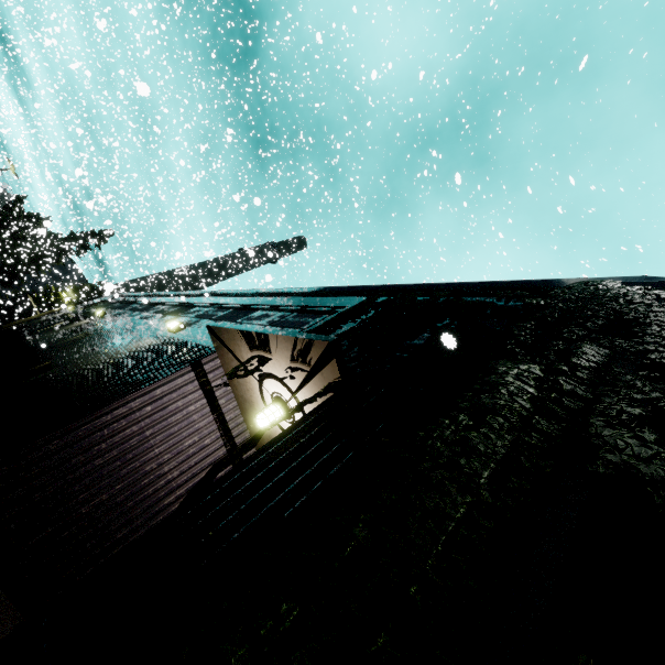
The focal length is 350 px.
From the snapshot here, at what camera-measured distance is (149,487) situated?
17.4 feet

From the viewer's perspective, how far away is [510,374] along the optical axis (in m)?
2.39

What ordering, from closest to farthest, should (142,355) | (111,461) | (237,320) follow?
(111,461), (142,355), (237,320)

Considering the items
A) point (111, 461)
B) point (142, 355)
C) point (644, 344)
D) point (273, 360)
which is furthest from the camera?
point (142, 355)

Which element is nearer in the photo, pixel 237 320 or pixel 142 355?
pixel 142 355

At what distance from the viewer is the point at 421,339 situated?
163 inches

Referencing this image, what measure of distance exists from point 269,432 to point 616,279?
502 cm

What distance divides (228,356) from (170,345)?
2292 mm

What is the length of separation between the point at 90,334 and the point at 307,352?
32.6ft

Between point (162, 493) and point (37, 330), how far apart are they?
48.2ft

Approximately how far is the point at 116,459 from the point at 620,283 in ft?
21.6

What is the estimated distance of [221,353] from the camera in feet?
18.6

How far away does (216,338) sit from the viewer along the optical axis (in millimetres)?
5552

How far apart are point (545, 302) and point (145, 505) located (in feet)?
19.5

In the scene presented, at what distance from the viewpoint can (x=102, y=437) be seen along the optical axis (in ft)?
15.9

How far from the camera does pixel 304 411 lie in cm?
444

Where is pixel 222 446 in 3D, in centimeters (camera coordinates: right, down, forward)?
(-184, 192, 602)

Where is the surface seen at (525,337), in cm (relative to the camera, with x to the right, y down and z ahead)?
(168, 4, 303)

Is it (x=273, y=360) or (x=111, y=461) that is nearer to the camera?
(x=273, y=360)

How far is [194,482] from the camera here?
18.8 ft

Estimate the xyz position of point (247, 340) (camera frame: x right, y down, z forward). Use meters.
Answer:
(-1.15, 0.11, 4.78)

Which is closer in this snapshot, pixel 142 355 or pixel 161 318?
pixel 142 355

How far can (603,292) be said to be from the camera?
11.2 ft
